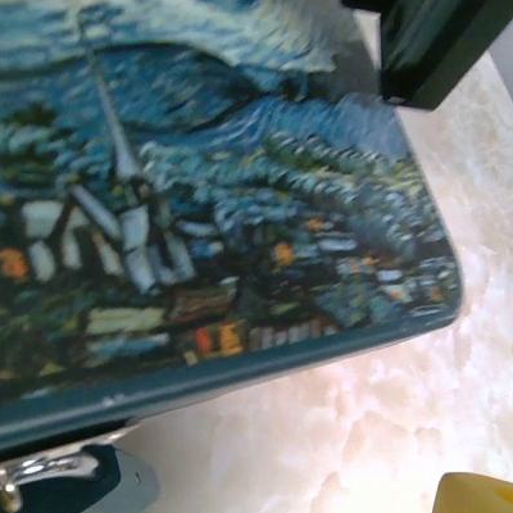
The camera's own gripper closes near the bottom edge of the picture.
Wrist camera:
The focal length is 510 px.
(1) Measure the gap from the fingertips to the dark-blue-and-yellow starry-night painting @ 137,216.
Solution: 6.1 centimetres
